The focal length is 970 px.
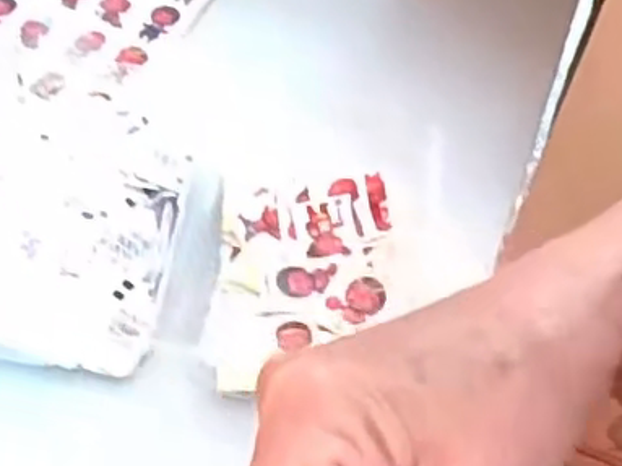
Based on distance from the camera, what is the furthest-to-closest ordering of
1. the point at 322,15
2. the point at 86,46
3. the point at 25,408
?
the point at 322,15 → the point at 86,46 → the point at 25,408

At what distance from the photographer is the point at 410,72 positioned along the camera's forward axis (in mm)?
666

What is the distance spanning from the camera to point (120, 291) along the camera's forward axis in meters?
0.46

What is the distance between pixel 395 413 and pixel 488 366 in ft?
0.08

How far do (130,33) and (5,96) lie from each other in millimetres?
115

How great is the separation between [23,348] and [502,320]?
271 millimetres

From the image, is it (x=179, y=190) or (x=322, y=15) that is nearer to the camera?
(x=179, y=190)

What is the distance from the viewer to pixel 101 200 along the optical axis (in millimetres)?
473

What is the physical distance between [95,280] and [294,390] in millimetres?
254

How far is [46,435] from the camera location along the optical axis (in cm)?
43.8

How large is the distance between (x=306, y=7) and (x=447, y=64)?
0.353ft

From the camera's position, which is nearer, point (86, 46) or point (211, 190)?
point (211, 190)

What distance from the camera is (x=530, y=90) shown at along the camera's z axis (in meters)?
0.68

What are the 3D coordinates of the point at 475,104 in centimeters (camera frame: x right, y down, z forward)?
(11.4, -8.9, 67.8)

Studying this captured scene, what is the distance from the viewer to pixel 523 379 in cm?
22.4

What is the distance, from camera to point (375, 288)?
0.46 meters

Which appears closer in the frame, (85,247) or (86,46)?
(85,247)

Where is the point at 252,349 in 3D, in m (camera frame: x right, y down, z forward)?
(-0.027, 0.054, 0.448)

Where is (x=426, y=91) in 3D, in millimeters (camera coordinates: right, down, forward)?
(79, -97, 670)

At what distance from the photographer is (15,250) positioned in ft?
1.47

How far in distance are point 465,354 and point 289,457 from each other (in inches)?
1.85

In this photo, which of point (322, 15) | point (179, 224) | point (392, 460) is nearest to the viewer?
point (392, 460)

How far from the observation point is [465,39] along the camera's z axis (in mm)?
668
